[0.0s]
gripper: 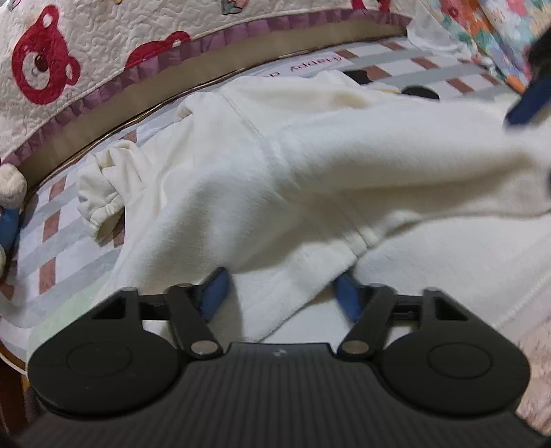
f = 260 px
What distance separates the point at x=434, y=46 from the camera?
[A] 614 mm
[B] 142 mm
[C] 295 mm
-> A
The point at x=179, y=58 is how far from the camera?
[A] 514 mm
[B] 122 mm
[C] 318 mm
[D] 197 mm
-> A
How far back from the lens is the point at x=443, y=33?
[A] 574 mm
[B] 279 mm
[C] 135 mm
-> A
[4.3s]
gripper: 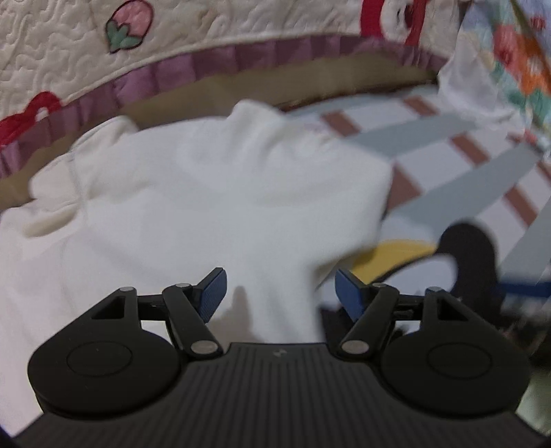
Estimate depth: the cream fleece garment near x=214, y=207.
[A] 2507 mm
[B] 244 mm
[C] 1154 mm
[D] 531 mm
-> B
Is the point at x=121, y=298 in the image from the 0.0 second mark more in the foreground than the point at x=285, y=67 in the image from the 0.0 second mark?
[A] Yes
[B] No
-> A
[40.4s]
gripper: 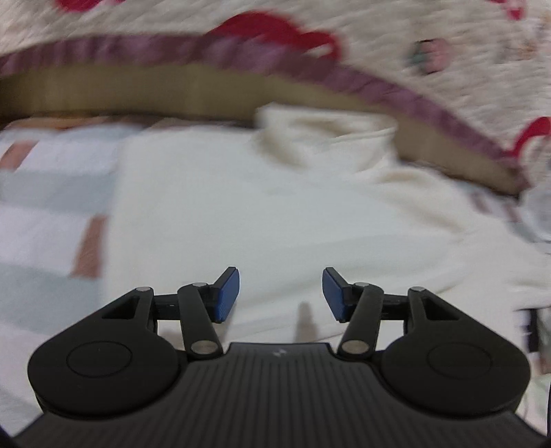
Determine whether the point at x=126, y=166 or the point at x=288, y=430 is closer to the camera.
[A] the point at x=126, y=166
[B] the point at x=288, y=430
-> B
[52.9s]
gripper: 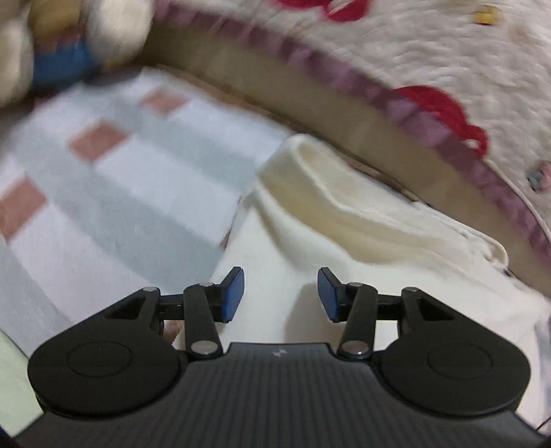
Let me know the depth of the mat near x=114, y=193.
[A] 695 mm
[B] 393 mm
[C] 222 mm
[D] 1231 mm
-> C
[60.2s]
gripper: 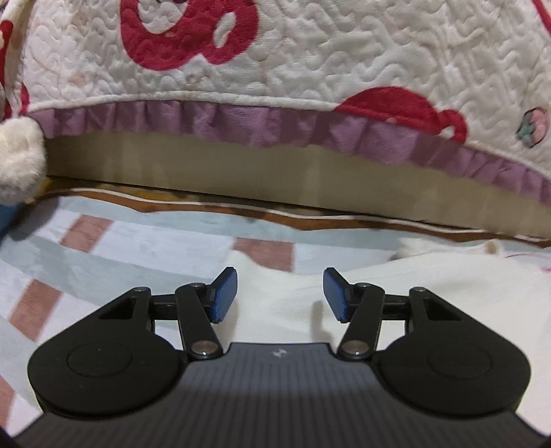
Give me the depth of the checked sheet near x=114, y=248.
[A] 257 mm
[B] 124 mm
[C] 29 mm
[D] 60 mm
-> A
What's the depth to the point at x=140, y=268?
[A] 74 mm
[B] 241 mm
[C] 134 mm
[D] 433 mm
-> B
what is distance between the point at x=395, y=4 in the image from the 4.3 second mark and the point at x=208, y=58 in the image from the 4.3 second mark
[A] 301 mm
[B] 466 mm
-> A
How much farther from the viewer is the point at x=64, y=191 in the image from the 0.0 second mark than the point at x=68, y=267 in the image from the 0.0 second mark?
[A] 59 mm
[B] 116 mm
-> B
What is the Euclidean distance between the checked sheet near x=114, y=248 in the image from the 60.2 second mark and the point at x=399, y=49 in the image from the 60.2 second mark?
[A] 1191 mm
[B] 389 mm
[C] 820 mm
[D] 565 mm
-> B
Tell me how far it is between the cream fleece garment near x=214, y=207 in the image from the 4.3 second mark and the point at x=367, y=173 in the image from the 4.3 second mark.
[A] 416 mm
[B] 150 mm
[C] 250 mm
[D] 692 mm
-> B
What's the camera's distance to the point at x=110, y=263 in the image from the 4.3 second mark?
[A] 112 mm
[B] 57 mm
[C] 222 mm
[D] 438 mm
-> C
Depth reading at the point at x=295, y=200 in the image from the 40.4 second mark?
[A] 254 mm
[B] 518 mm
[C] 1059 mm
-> A
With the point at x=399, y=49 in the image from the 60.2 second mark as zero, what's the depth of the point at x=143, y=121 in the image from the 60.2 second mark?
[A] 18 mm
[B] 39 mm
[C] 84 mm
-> C
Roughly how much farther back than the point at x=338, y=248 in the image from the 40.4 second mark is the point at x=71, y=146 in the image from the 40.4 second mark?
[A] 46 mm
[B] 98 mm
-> A
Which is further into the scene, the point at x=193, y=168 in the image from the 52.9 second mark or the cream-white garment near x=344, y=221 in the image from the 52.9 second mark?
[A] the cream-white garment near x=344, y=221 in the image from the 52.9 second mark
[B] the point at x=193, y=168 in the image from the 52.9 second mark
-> B
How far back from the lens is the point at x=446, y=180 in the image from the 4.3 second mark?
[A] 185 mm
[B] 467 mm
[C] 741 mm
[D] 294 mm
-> D
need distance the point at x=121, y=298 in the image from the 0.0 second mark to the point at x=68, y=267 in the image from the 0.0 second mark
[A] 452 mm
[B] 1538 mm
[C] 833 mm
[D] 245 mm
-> A
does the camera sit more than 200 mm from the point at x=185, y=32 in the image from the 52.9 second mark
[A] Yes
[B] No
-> A
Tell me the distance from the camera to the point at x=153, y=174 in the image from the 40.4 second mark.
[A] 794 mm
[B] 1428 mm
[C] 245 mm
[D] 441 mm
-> C
